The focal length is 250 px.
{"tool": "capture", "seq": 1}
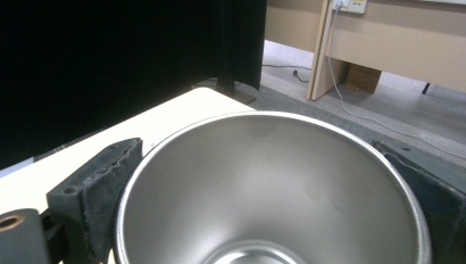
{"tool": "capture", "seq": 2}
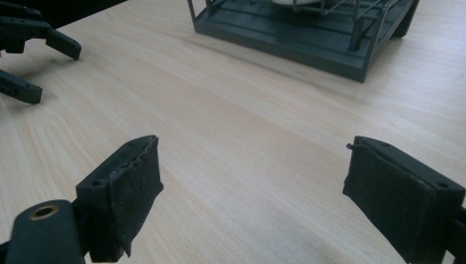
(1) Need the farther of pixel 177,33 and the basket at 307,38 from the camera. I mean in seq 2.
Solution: pixel 177,33
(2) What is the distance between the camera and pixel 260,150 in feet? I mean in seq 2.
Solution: 0.6
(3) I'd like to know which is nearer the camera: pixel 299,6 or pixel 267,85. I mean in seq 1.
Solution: pixel 299,6
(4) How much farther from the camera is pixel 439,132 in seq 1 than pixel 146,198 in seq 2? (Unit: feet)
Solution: 4.5
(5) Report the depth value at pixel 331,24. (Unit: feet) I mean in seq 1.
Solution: 4.8
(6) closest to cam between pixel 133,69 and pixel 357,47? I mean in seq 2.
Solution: pixel 357,47
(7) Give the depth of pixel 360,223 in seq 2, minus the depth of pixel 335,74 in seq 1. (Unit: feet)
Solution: -5.3
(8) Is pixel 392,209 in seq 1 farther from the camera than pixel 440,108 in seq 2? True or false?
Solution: false
